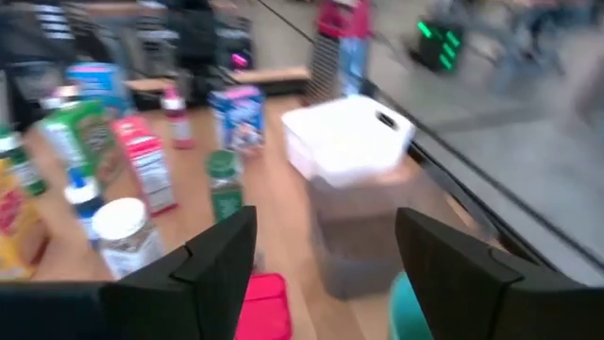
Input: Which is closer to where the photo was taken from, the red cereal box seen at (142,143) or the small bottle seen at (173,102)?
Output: red cereal box
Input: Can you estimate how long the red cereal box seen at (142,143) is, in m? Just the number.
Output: 0.137
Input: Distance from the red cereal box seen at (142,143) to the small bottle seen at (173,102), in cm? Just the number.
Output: 17.6
